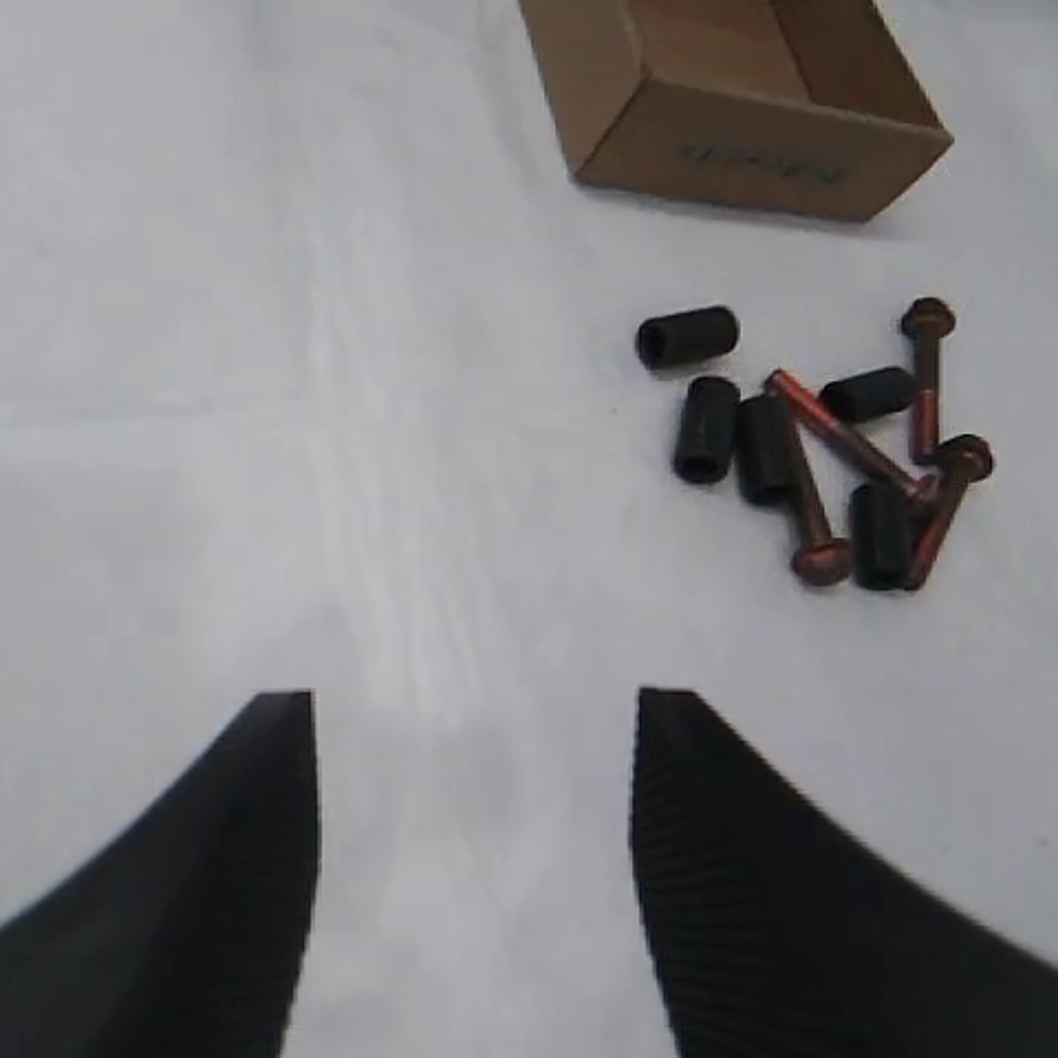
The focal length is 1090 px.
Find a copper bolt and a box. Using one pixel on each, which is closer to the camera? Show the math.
Copper bolt: at (929, 320), depth ≈ 44.0 cm
Box: at (765, 104), depth ≈ 38.8 cm
Compare the depths: 38.8 < 44.0
Answer: box
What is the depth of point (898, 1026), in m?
0.061
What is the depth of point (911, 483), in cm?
38.9
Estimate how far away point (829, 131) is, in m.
0.406
